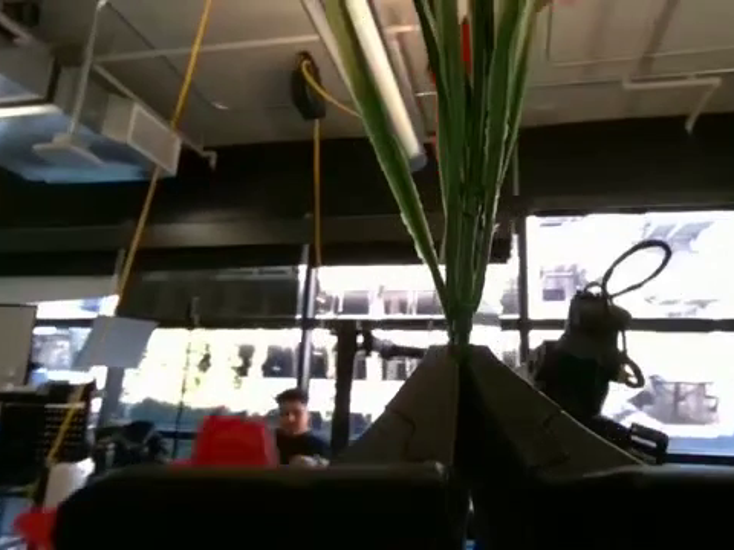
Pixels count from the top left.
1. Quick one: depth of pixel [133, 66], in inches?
Its depth is about 118.1 in.
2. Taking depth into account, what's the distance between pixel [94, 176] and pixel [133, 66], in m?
I get 0.994 m.
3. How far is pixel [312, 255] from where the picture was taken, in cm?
Around 356.2 cm.
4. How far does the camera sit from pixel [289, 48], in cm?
277.2 cm.
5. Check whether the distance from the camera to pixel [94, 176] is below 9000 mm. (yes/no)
Yes.
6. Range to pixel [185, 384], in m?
I'd estimate 3.627 m.
